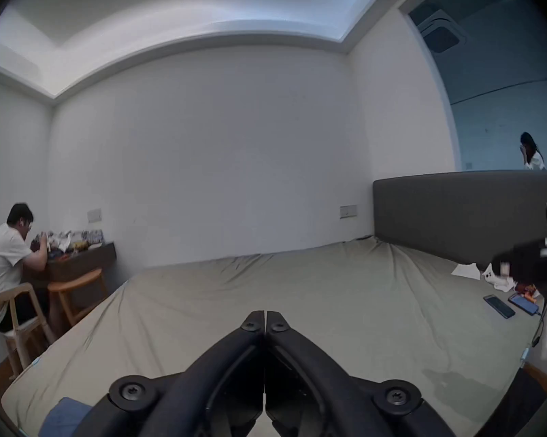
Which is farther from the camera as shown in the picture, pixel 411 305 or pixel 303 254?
pixel 303 254

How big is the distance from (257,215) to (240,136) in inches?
24.41

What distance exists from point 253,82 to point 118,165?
129.9cm

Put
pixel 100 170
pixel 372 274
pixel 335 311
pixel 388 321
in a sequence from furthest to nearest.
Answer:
pixel 100 170 → pixel 372 274 → pixel 335 311 → pixel 388 321

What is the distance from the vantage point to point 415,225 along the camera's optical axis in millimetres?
1087

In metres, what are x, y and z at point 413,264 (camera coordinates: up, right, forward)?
(-0.244, 0.780, 0.877)

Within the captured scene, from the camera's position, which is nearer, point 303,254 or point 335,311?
point 335,311

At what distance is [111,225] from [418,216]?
7.585ft

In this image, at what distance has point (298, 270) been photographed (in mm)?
1069

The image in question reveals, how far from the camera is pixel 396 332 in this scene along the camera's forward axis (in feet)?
1.443

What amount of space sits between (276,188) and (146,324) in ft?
3.934

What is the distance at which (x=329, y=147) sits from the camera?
4.892 ft

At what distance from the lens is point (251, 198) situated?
142.2 cm

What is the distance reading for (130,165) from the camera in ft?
4.041

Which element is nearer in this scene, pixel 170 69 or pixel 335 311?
pixel 335 311

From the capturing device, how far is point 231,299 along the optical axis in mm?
796

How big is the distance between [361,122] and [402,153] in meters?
0.544

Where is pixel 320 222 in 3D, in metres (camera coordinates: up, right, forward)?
(-0.030, 0.379, 1.527)

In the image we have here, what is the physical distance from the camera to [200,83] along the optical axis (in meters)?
1.268

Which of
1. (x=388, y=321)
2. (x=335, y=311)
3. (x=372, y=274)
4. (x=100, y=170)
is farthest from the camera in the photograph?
(x=100, y=170)

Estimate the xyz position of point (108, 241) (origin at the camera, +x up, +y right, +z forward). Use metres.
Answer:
(-0.182, -1.403, 1.240)

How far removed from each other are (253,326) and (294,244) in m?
1.439

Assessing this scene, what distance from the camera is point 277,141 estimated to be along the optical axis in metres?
1.418
